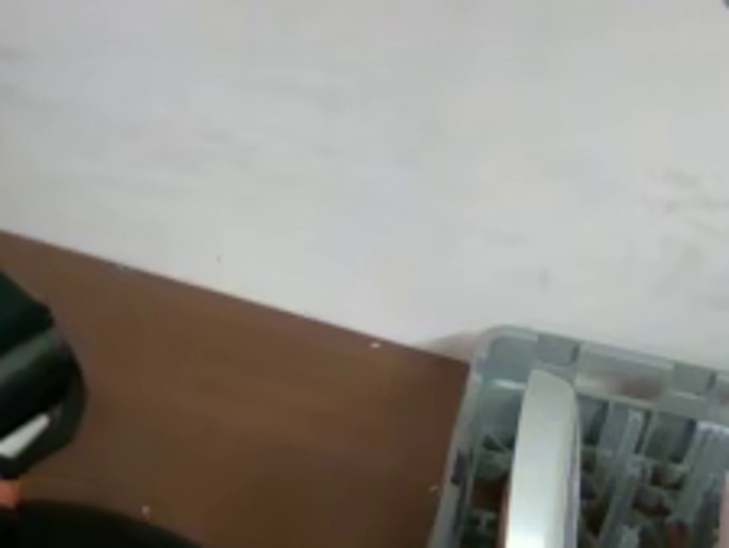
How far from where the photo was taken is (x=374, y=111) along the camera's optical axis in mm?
770

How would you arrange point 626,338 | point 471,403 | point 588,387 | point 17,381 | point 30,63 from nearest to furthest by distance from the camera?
1. point 17,381
2. point 471,403
3. point 588,387
4. point 626,338
5. point 30,63

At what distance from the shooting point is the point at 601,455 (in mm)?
753

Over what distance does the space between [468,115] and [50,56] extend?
0.33 meters

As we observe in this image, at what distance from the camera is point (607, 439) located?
752mm

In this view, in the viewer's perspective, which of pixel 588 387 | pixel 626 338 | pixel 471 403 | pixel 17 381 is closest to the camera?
pixel 17 381

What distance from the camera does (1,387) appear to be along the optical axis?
441 millimetres

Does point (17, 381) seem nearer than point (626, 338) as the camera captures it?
Yes

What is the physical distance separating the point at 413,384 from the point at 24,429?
41.2 cm

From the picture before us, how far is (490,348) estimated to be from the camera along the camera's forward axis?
725 millimetres

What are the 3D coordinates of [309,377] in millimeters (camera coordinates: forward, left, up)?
(828, 43, -83)

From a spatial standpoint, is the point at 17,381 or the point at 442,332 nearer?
the point at 17,381

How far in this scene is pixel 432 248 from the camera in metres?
0.82

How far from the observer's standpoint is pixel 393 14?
0.73 meters

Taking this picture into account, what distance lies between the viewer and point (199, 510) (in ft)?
2.32

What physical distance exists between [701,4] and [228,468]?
0.44 meters

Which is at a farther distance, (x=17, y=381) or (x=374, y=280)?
(x=374, y=280)

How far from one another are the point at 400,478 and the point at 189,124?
317 mm

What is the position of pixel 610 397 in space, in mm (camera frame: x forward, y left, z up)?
(733, -174, -87)

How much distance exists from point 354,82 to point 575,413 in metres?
0.36

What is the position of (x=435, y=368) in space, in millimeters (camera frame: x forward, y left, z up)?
(854, -59, -77)

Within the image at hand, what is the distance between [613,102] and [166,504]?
0.40 m

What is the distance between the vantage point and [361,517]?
0.71 meters
